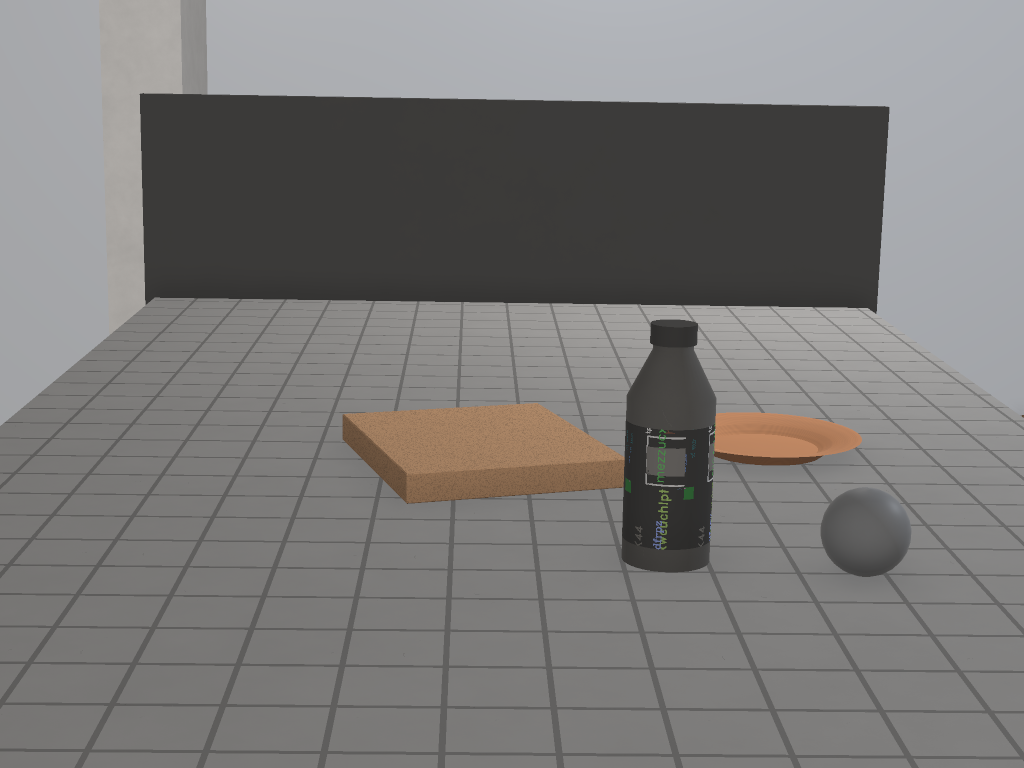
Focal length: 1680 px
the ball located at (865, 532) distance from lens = 1.0 m
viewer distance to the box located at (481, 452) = 1.3 m
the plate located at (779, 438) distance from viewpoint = 1.4 m
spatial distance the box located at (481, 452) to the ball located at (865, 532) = 0.3 m
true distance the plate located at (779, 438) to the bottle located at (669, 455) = 0.4 m
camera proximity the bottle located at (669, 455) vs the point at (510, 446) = The bottle located at (669, 455)
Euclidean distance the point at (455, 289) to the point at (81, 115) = 2.6 m
